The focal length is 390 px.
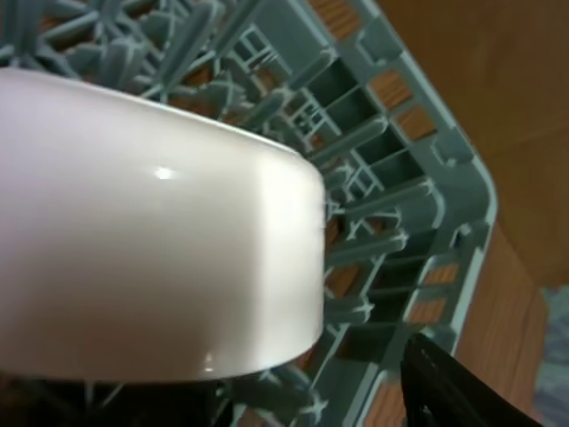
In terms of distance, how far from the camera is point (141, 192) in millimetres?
71

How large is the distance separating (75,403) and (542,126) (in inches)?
18.05

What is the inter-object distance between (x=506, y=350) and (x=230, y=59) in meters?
0.428

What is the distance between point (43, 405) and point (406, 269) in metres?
0.234

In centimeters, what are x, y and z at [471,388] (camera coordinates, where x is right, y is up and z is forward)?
(3.2, -3.0, 6.3)

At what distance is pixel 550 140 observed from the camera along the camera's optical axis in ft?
1.281

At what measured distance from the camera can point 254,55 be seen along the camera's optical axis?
0.293 metres

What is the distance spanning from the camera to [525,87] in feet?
1.230

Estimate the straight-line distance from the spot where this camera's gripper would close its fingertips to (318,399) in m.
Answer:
0.084

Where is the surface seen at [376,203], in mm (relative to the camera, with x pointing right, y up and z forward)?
(68, 8, 282)

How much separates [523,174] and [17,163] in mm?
487

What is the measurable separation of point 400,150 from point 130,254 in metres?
0.274

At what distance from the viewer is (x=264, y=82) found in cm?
29.4

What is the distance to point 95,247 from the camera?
0.068 meters

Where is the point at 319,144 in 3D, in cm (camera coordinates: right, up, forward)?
(2.9, 5.7, 31.2)

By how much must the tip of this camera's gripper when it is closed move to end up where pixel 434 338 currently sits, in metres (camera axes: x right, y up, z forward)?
(0.084, -0.040, 0.130)

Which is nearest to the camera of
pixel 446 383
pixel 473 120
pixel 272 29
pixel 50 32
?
pixel 446 383

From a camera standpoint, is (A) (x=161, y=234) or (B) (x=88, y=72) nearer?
(A) (x=161, y=234)

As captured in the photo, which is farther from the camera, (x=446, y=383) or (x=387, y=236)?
(x=387, y=236)

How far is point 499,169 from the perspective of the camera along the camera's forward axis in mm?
443

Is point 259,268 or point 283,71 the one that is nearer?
point 259,268

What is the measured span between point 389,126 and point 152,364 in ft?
0.882

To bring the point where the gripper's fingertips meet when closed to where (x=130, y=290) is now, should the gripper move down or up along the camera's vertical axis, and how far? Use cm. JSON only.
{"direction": "up", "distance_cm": 2.1}

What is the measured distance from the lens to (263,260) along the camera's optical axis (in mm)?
81

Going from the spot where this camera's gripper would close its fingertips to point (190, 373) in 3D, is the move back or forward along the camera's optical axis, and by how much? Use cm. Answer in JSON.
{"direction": "back", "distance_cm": 2.2}

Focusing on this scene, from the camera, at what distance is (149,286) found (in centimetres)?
7.0

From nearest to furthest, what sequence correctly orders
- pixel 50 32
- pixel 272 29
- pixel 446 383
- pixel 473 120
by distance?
1. pixel 446 383
2. pixel 50 32
3. pixel 272 29
4. pixel 473 120
